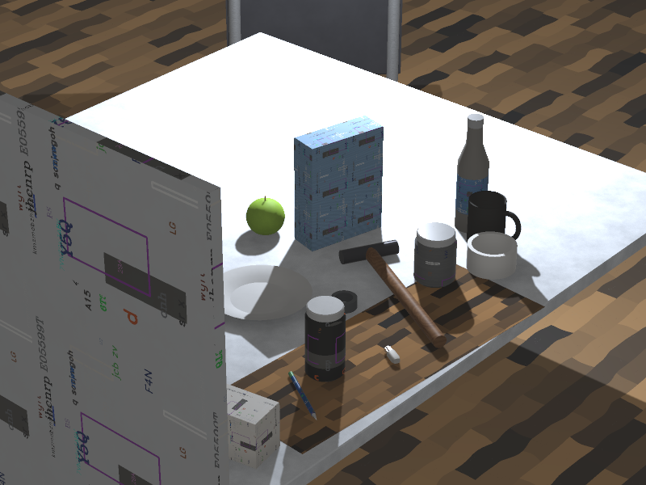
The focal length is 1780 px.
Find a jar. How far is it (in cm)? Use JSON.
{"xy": [435, 255], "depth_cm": 316.7}
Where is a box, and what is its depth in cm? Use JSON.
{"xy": [337, 182], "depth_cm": 328.2}
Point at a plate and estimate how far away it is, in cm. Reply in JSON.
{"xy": [264, 292], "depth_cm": 318.8}
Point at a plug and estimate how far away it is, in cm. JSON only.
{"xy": [392, 355], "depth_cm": 299.9}
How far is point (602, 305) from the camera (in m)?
4.429
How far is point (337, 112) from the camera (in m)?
3.825
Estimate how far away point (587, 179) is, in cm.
356.9
